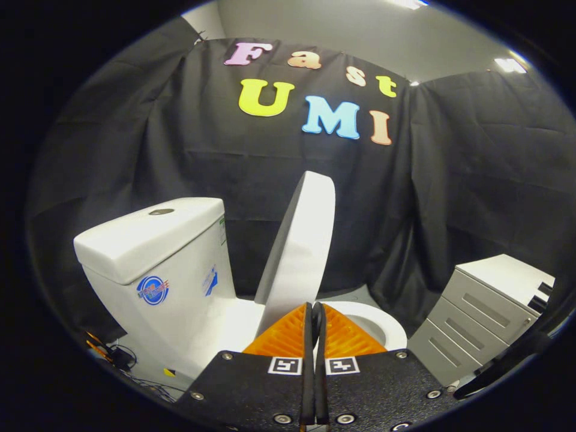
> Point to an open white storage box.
Not found.
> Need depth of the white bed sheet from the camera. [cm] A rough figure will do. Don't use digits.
Not in frame.
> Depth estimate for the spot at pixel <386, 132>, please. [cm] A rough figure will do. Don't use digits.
One hundred thirteen centimetres.
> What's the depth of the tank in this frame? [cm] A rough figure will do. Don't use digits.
Seventeen centimetres.
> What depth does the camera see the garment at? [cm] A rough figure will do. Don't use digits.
Not visible.
